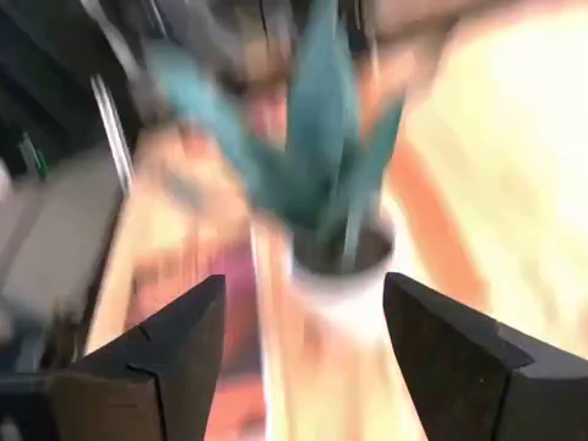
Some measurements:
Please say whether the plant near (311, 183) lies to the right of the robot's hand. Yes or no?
Yes.
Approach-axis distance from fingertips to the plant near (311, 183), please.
139 mm.
